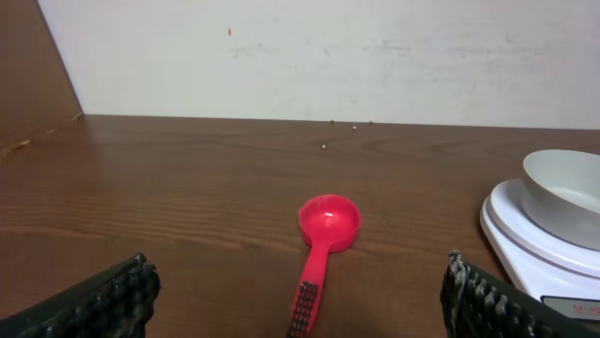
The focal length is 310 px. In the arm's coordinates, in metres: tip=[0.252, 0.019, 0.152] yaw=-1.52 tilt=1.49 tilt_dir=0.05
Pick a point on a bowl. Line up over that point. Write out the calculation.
Bowl: pixel (561, 179)
Going straight down, the gripper lands: below the image
Gap right in the image: about 0.286 m
Gap up in the image: about 0.217 m
Image right, in the arm's axes = (cos(yaw), sin(yaw)) = (cos(-1.52), sin(-1.52)) = (0.051, -0.999)
Image up, in the arm's axes = (-sin(yaw), cos(yaw)) = (0.999, 0.051)
Move = gap right * image right + gap up * image up = 0.286 * (0.051, -0.999) + 0.217 * (0.999, 0.051) = (0.231, -0.275) m
New position = tip + move = (0.252, 0.019) + (0.231, -0.275) = (0.483, -0.256) m
Length of the move = sqrt(0.231^2 + (-0.275)^2) = 0.359 m
Lined up already (within 0.02 m)? 0.359 >= 0.02, so no
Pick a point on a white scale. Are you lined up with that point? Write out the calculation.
White scale: pixel (550, 267)
Going straight down, the gripper lands: below the image
Gap right in the image: about 0.224 m
Gap up in the image: about 0.124 m
Image right, in the arm's axes = (cos(yaw), sin(yaw)) = (cos(-1.52), sin(-1.52)) = (0.051, -0.999)
Image up, in the arm's axes = (-sin(yaw), cos(yaw)) = (0.999, 0.051)
Move = gap right * image right + gap up * image up = 0.224 * (0.051, -0.999) + 0.124 * (0.999, 0.051) = (0.135, -0.217) m
New position = tip + move = (0.252, 0.019) + (0.135, -0.217) = (0.387, -0.198) m
Length of the move = sqrt(0.135^2 + (-0.217)^2) = 0.256 m
Lined up (within 0.02 m)? 0.256 >= 0.02, so no
